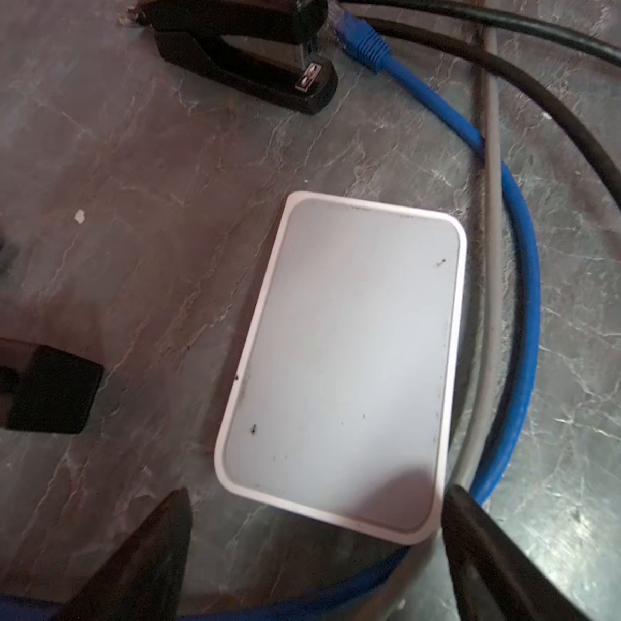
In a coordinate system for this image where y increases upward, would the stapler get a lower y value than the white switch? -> no
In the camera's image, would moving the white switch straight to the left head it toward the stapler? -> yes
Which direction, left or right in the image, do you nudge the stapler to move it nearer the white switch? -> right
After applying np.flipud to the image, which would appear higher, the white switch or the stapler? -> the white switch
